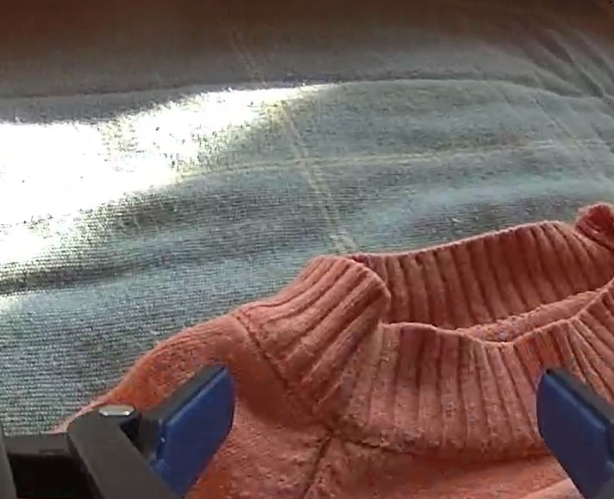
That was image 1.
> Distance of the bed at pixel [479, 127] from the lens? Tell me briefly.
31.0 centimeters from the camera.
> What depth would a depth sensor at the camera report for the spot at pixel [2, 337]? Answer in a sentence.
That's 18.3 centimeters.
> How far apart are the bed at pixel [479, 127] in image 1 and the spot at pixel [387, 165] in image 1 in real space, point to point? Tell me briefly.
Estimated: 6.7 centimeters.
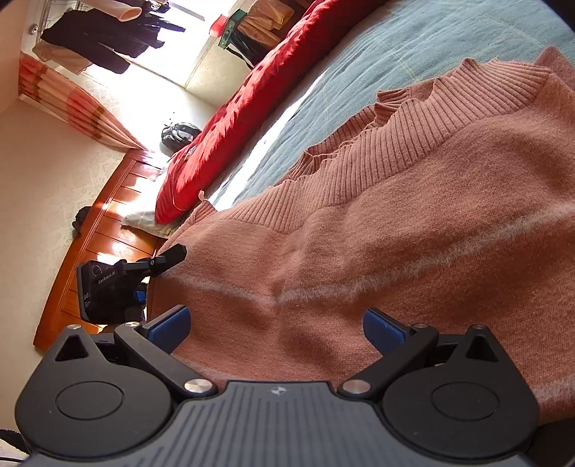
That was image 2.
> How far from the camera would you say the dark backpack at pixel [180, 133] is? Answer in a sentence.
I'd say 187.9 centimeters.
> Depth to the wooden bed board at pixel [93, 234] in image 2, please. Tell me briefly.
Looks like 126.8 centimeters.
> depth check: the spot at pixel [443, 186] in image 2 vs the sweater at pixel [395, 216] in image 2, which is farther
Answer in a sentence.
It's the sweater at pixel [395, 216] in image 2.
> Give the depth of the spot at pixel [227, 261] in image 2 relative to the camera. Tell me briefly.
Roughly 27.4 centimeters.
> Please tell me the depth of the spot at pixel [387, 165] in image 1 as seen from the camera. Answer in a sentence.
The camera is 27.5 centimeters from the spot at pixel [387, 165] in image 1.
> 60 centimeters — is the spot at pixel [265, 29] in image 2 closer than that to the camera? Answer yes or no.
no
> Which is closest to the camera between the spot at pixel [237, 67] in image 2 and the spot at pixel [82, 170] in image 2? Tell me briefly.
The spot at pixel [82, 170] in image 2, it seems.
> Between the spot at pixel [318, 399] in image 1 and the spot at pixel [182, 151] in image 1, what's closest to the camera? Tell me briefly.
The spot at pixel [318, 399] in image 1, I think.
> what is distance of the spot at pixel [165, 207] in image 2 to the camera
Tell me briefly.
Estimated at 128.5 centimeters.
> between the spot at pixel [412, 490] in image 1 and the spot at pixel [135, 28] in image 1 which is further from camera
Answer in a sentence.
The spot at pixel [135, 28] in image 1 is farther.
